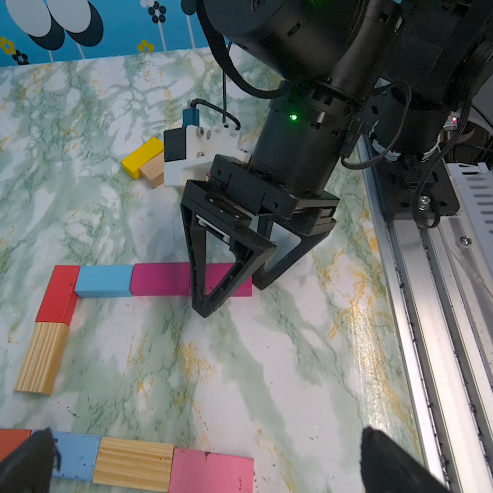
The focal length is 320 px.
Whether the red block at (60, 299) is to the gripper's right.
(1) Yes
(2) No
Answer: (2)
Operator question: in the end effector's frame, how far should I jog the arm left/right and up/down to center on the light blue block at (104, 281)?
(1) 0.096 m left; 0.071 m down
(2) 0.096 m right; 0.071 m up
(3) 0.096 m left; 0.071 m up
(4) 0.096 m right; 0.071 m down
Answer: (1)
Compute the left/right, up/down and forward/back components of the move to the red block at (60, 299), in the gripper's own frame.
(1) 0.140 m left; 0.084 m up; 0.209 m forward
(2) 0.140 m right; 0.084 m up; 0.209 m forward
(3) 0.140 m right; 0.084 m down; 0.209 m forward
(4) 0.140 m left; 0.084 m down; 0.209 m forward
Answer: (4)
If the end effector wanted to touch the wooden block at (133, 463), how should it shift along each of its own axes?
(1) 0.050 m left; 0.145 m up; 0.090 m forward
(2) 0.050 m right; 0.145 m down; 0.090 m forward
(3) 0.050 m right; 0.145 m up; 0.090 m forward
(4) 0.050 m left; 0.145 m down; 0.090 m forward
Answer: (4)
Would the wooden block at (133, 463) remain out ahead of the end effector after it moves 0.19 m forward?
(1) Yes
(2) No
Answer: (2)
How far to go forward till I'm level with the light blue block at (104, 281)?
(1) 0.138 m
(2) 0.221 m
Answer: (2)
